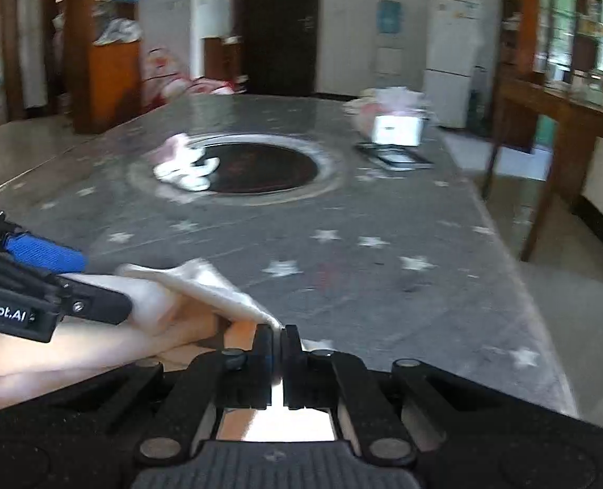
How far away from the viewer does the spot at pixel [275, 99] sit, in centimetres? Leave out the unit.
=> 101.3
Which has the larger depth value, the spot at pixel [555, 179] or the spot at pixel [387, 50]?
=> spot at pixel [387, 50]
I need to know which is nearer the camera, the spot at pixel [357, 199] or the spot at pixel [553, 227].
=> spot at pixel [357, 199]
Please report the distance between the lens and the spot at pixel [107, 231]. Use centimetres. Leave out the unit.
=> 36.8
